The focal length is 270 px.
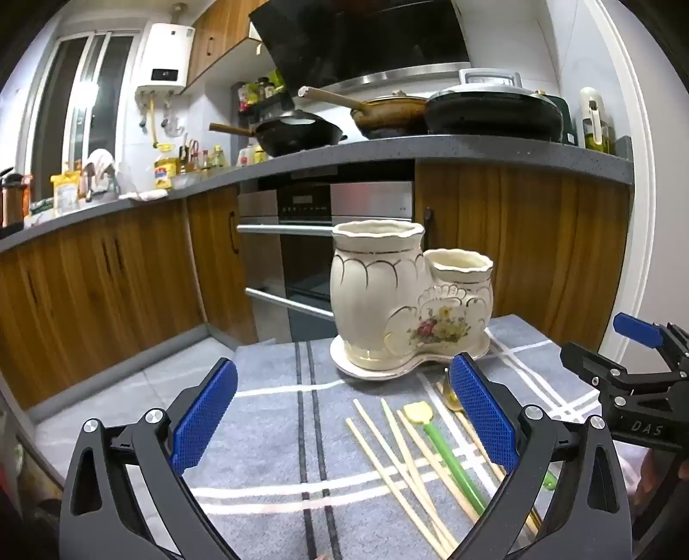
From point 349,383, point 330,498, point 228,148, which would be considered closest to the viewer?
point 330,498

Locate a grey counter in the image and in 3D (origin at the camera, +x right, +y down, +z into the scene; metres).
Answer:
[431,147], at (0.153, -0.245, 0.411)

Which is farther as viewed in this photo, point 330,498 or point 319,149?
point 319,149

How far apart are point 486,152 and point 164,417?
49.4cm

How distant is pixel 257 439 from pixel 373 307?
15.1cm

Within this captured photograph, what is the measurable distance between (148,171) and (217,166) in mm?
465

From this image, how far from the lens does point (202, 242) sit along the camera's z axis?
3.388 ft

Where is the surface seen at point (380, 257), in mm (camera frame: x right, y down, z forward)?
(28, -22, 209)

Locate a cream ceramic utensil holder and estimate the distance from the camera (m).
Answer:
[409,302], 0.218 m

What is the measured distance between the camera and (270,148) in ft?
3.016

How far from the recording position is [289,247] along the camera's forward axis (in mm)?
725

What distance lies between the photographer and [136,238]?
0.870m

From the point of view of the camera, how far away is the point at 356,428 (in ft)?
0.667

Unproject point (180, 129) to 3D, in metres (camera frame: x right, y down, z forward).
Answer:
(-1.100, -1.034, 1.290)

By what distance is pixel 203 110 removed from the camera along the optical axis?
120.7cm

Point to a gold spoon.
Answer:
[452, 399]

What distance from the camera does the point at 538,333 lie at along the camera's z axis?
31.4 cm

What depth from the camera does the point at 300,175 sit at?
0.762m

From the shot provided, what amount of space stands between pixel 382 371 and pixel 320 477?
0.122m

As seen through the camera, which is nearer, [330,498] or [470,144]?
[330,498]

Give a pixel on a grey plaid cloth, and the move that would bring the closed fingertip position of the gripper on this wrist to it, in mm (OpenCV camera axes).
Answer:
(276, 379), offset (-73, 67, 134)

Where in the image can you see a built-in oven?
(302, 241)
